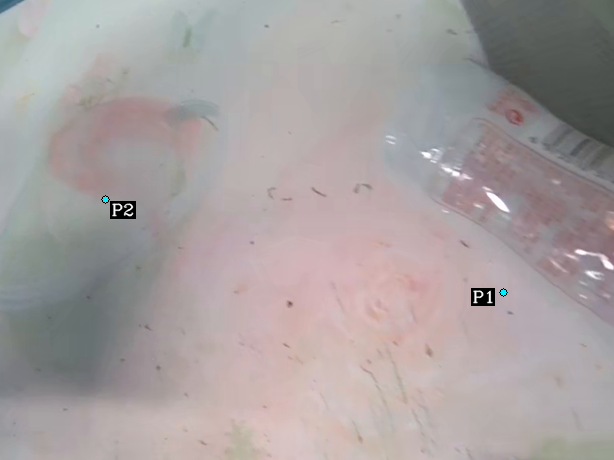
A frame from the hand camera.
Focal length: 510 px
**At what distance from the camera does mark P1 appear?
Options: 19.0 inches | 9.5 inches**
9.5 inches

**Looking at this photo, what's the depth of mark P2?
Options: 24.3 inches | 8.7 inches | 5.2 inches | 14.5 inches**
14.5 inches

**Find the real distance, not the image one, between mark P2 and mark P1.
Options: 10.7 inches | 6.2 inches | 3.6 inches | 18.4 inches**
10.7 inches

